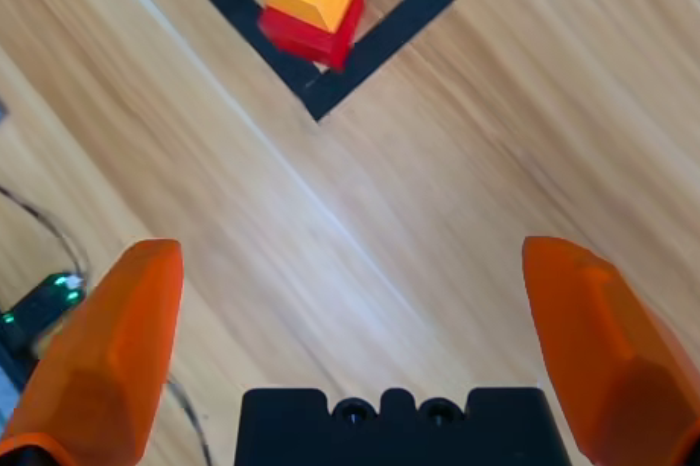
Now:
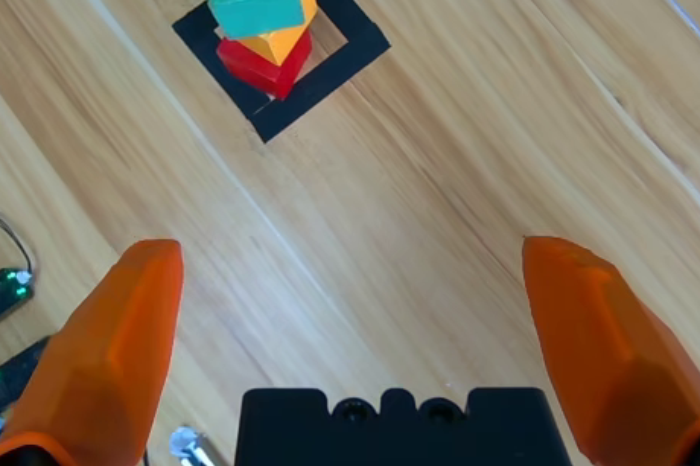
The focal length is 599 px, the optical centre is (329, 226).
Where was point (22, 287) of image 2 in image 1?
[73, 291]
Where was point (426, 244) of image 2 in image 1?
[507, 227]
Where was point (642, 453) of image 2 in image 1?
on the gripper
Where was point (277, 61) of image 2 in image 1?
[329, 28]
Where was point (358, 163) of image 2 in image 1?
[424, 138]
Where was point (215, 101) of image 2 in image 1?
[259, 77]
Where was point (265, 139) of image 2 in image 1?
[317, 117]
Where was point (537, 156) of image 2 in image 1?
[638, 117]
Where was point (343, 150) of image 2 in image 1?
[405, 124]
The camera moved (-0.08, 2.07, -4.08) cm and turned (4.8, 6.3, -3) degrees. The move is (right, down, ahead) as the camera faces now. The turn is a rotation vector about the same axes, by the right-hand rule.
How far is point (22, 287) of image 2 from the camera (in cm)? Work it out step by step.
Same point in image 1: (73, 291)
Lens distortion: small
With the camera's turn undone = (73, 291) rotated by (-4.8, -6.3, 3) degrees = (-18, 331)
Shift in y = 331 - 287 = 44 px
Pixels from centre = 331 - 226 = 105 px
Depth = (focal length · move down - pixels from centre · move ahead) / shift = (599 · 2.07 - 105 · (-4.08)) / 44 = (1239.93 - (-428.4)) / 44 = 1668.33 / 44 = 37.9 cm
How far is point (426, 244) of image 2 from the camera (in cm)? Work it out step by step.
Same point in image 1: (507, 227)
Lens distortion: small
With the camera's turn undone = (507, 227) rotated by (-4.8, -6.3, 3) degrees = (436, 284)
Shift in y = 284 - 244 = 40 px
Pixels from centre = 284 - 226 = 58 px
Depth = (focal length · move down - pixels from centre · move ahead) / shift = (599 · 2.07 - 58 · (-4.08)) / 40 = (1239.93 - (-236.64)) / 40 = 1476.57 / 40 = 36.9 cm
